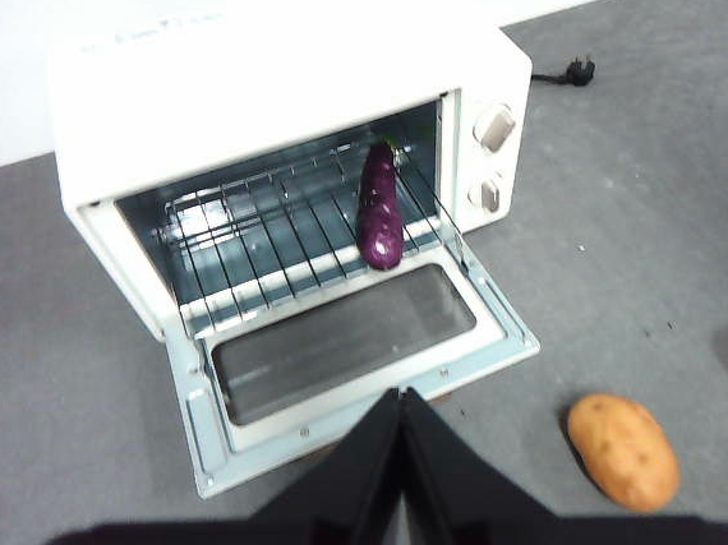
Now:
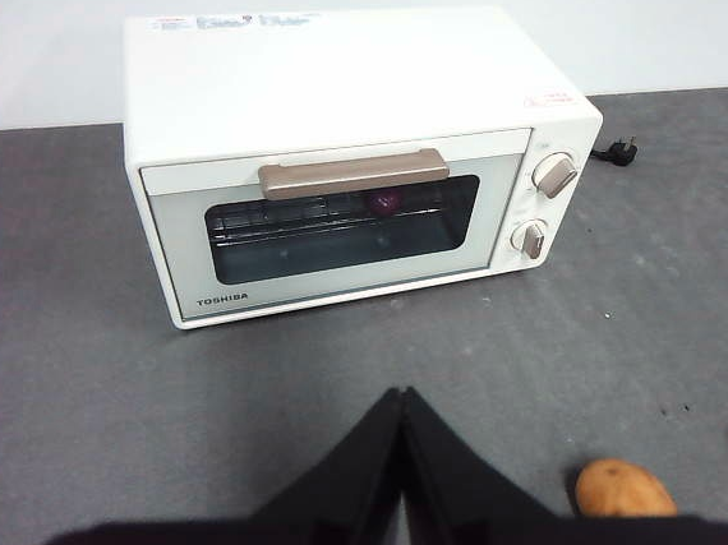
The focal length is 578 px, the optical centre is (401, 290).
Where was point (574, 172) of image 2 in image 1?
[512, 123]
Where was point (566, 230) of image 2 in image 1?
[533, 166]
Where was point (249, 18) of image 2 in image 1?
[166, 23]
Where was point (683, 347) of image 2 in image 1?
[661, 265]
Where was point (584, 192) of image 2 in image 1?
[545, 122]
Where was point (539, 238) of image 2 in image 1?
[494, 192]
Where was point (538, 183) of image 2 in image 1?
[481, 139]
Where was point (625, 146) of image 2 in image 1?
[582, 64]
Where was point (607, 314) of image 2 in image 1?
[582, 247]
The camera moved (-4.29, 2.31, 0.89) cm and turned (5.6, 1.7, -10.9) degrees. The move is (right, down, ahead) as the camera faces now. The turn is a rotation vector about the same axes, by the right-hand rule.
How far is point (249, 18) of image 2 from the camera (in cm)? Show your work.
In image 1: (166, 23)
Lens distortion: small
Corrected for the turn = (166, 23) rotated by (-5.6, -1.7, 10.9) degrees = (204, 47)
Parallax in x = 204 - 249 = -45 px
Pixels from centre = 204 - 401 = -197 px
Depth = (focal length · move right - pixels from centre · move ahead) / parallax = (578 · (-4.29) - (-197) · 0.89) / (-45) = (-2479.62 - (-175.33)) / (-45) = -2304.29 / (-45) = 51.2 cm
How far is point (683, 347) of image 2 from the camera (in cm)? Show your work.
In image 1: (661, 265)
Lens distortion: small
Corrected for the turn = (661, 265) rotated by (-5.6, -1.7, 10.9) degrees = (637, 369)
Parallax in x = 637 - 683 = -46 px
Pixels from centre = 637 - 401 = 236 px
Depth = (focal length · move right - pixels from centre · move ahead) / parallax = (578 · (-4.29) - 236 · 0.89) / (-46) = (-2479.62 - 210.04) / (-46) = -2689.66 / (-46) = 58.5 cm
